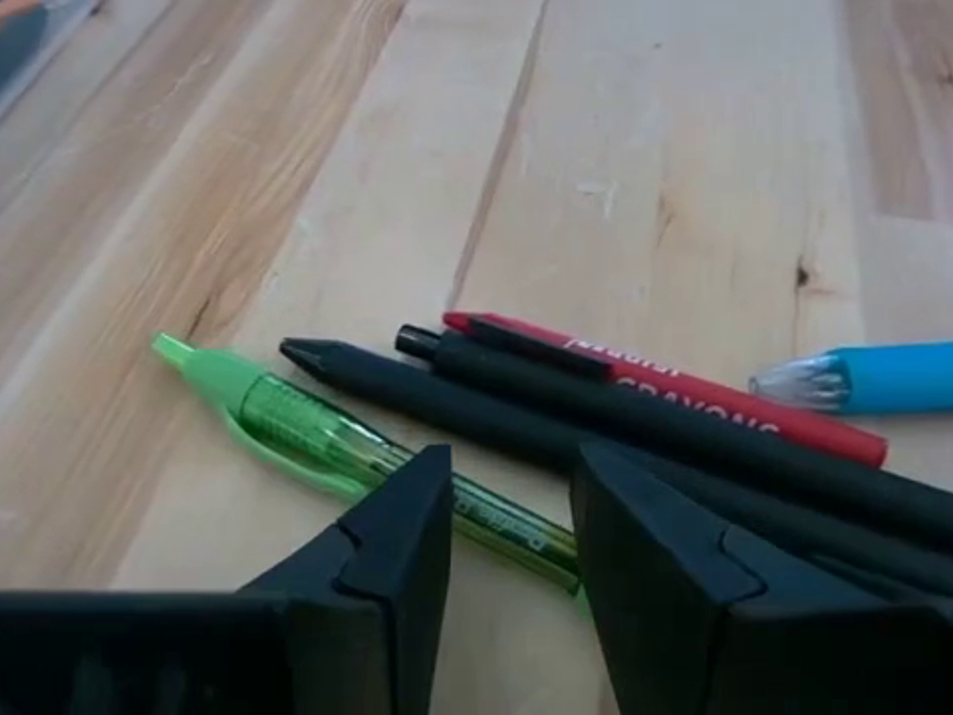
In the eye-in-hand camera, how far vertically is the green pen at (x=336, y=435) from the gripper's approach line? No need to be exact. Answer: up by 3 millimetres
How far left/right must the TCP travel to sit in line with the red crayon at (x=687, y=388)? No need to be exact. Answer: right by 33 millimetres
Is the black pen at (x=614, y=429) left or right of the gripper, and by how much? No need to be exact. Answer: right by 19 millimetres
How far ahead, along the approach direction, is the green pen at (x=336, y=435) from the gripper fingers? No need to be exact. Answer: approx. 9 millimetres
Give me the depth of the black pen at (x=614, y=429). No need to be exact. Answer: approx. 120 millimetres
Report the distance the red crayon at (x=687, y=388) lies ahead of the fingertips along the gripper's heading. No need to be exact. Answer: approx. 15 millimetres
